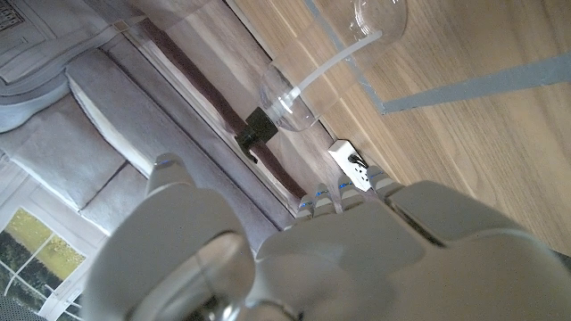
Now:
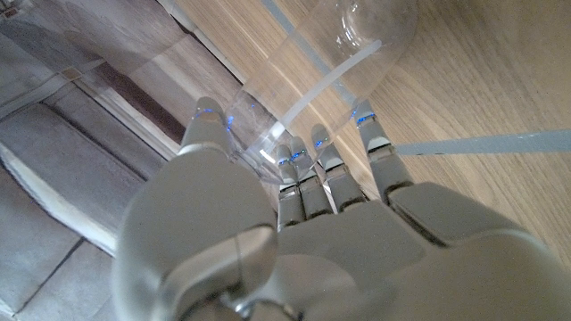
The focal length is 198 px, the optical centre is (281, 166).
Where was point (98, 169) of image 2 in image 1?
[139, 108]
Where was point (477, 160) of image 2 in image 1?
[440, 110]
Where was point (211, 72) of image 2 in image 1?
[235, 34]
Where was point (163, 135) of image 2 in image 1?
[191, 85]
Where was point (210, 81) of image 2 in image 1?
[233, 42]
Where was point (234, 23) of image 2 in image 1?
out of view
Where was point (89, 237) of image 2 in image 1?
[131, 161]
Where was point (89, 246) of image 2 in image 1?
[131, 168]
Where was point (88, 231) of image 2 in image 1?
[131, 156]
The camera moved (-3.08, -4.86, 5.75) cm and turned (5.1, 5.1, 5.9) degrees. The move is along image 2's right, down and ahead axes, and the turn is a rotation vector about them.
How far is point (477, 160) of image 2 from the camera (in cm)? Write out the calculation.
Match in image 1: (440, 110)
Lens distortion: small
Corrected for the turn = (440, 110) rotated by (-5.1, -5.1, -5.9) degrees = (405, 118)
Parallax in x = 405 - 477 = -72 px
Pixels from centre = 405 - 281 = 124 px
Depth = (focal length * move right - pixels from centre * move ahead) / parallax = (198 * (-3.08) - 124 * 5.75) / (-72) = (-609.84 - 713) / (-72) = -1322.84 / (-72) = 18.4 cm
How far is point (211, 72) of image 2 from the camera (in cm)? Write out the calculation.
Match in image 1: (235, 34)
Lens distortion: small, but non-square pixels can throw off triangulation
Estimated depth: about 45.4 cm
